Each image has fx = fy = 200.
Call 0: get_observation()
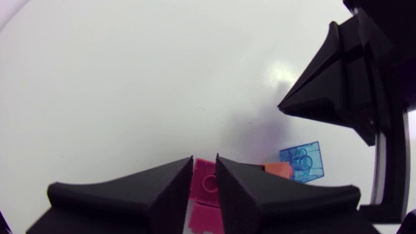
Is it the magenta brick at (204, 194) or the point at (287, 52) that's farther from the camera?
The point at (287, 52).
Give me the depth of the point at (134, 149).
Approx. 160 mm.
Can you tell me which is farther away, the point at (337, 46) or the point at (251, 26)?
The point at (251, 26).
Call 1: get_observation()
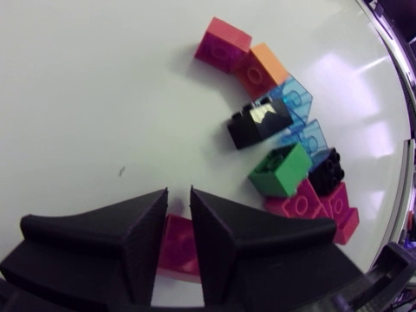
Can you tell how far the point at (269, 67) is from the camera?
Approx. 120 mm.
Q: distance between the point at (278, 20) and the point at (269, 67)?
Approx. 127 mm.
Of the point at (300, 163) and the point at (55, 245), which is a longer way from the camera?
The point at (300, 163).
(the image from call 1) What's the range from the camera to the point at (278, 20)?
Approx. 184 mm.
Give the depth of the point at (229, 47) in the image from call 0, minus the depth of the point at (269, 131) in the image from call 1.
70 mm.
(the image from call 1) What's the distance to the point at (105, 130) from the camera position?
Approx. 110 mm.
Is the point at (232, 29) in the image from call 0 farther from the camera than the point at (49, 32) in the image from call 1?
Yes.
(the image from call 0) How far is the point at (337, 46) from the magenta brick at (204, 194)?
Approx. 146 mm.
